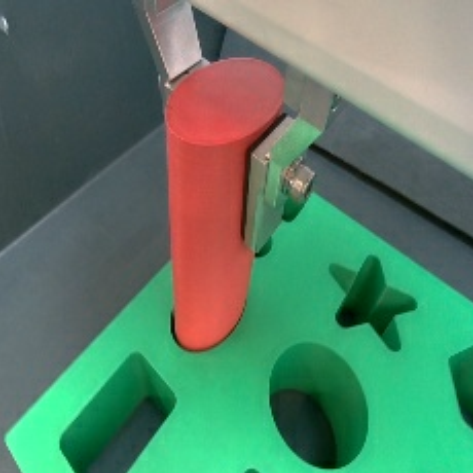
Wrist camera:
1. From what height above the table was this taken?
212 millimetres.
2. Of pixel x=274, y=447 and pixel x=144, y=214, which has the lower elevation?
Pixel x=144, y=214.
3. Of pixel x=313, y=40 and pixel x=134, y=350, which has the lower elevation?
Pixel x=134, y=350.
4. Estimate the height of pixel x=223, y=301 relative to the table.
89 millimetres.
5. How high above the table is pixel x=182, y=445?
49 millimetres.
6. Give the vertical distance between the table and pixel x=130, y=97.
42 millimetres.
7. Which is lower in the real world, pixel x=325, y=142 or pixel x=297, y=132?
Pixel x=325, y=142.
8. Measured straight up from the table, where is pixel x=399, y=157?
19 millimetres.
